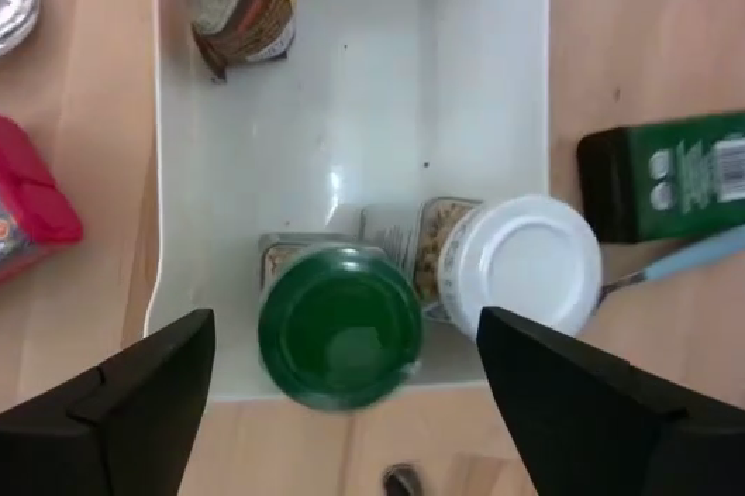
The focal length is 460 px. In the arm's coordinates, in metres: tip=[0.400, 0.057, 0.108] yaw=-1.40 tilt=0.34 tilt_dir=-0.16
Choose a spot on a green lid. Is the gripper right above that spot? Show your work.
Green lid: pixel (341, 312)
Where the gripper would land: (343, 320)
Gap right in the picture: about 0.000 m
Gap up in the picture: about 0.003 m
Picture right, in the arm's axes = (cos(yaw), sin(yaw)) = (cos(-1.40), sin(-1.40)) = (0.170, -0.985)
Picture up, in the arm's axes = (-sin(yaw), cos(yaw)) = (0.985, 0.170)
Move = gap right * picture right + gap up * picture up = 0.000 * (0.170, -0.985) + 0.003 * (0.985, 0.170) = (0.003, 0.001) m
Target = tip + move = (0.400, 0.057) + (0.003, 0.001) = (0.403, 0.058) m
Distance to move = sqrt(0.003^2 + 0.001^2) = 0.003 m
Lined up (within 0.02 m)? 0.003 < 0.02, so yes
